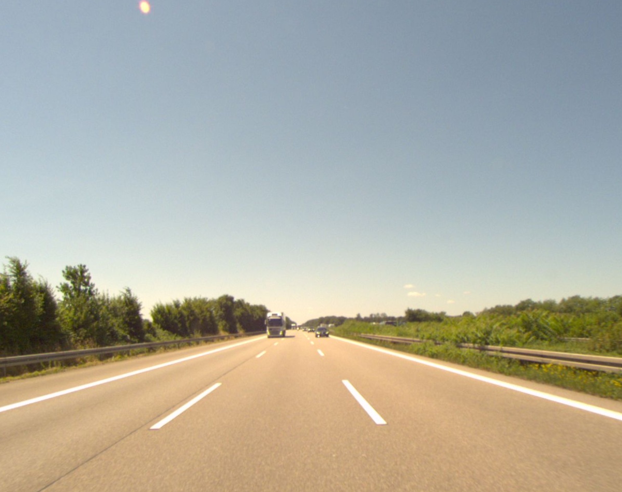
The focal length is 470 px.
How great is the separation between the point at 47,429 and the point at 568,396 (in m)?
10.3

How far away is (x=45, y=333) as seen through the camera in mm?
23405

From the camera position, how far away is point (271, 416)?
27.0ft

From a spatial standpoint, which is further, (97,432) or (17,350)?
(17,350)

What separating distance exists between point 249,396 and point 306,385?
7.50ft

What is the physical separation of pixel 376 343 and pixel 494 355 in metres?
20.9

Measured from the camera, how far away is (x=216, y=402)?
33.1 feet

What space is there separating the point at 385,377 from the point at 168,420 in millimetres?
7929

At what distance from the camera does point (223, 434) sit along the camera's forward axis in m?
6.94

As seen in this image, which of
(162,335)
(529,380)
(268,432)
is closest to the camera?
(268,432)

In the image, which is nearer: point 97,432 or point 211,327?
point 97,432

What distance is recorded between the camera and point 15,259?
71.8ft

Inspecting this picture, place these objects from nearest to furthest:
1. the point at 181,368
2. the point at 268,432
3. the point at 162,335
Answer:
the point at 268,432 < the point at 181,368 < the point at 162,335

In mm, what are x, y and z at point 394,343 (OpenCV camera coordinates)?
(5595, 6666, 31390)

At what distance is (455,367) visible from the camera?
1638cm

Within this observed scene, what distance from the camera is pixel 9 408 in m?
9.99

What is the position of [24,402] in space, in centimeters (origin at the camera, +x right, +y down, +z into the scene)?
(-708, 380, 1087)

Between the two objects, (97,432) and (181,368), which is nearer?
(97,432)

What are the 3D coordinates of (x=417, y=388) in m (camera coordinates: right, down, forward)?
(2.63, 3.54, 11.33)

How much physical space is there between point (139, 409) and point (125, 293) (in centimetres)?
2993

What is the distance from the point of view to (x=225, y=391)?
11.8m

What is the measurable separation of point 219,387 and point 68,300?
2000 cm

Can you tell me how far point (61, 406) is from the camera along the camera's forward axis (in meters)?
10.0
